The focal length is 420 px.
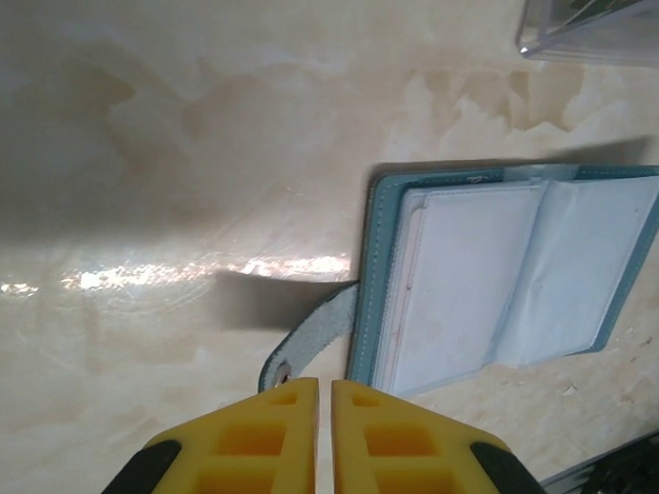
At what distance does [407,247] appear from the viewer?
148 mm

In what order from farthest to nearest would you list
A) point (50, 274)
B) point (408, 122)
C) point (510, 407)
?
point (510, 407) > point (408, 122) > point (50, 274)

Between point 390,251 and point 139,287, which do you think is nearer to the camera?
point 139,287

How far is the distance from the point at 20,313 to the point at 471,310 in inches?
6.21

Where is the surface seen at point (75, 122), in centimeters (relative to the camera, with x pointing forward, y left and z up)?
(9.5, 5.9, 2.9)

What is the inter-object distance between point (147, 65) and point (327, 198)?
0.063m

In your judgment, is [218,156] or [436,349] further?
[436,349]

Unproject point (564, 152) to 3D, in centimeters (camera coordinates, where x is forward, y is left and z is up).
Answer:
(17.6, -10.0, 4.0)

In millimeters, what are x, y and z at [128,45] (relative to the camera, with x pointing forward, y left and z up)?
(93, 46, 46)

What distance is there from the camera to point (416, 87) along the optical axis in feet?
0.429

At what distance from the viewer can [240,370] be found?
148 millimetres

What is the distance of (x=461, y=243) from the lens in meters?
0.158

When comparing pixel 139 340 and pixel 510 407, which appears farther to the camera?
pixel 510 407

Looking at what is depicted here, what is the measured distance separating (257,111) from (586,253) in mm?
159

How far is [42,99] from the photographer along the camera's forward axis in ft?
0.297

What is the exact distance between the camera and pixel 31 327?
0.359 feet

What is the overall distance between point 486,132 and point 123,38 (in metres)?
0.120

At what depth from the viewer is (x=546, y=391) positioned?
0.267 m

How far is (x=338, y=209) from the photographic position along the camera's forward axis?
13.7 centimetres

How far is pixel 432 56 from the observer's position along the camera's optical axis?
12.8 centimetres

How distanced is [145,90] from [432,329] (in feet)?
0.440

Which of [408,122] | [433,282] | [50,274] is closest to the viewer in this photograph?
[50,274]

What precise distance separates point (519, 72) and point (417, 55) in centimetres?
4.5
